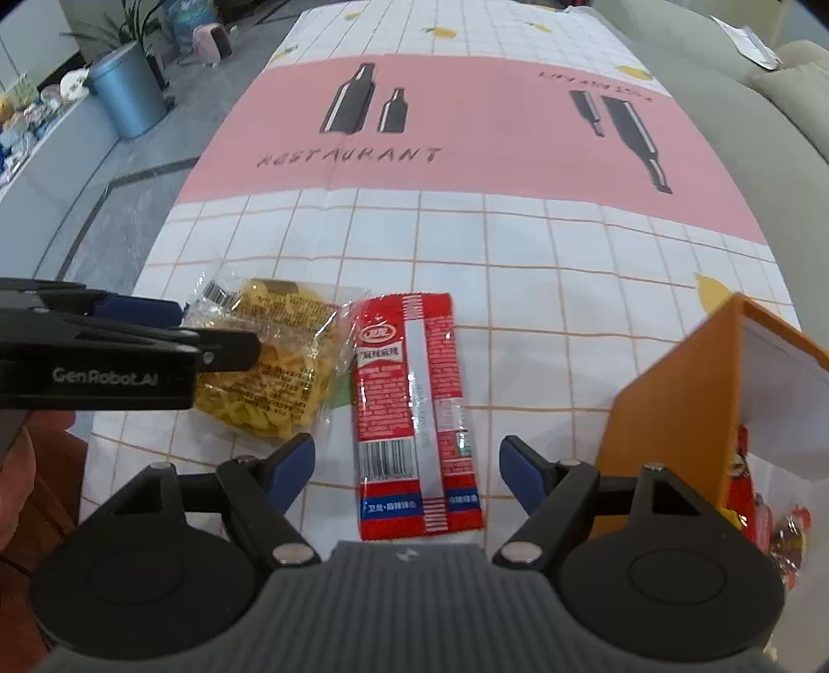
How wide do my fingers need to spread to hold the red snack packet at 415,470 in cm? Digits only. 5.7
